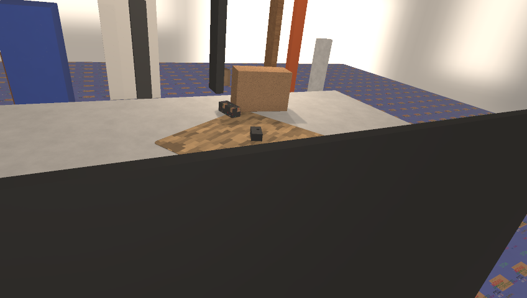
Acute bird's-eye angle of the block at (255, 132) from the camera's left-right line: 84°
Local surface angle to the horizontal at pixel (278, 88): 90°
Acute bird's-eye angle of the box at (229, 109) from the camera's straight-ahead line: 43°
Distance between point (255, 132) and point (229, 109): 212 millimeters
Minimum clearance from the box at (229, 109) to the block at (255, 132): 143 millimeters
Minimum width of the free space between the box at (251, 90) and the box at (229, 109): 15 millimeters
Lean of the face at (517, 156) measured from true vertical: 0°
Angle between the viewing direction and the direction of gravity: 64°
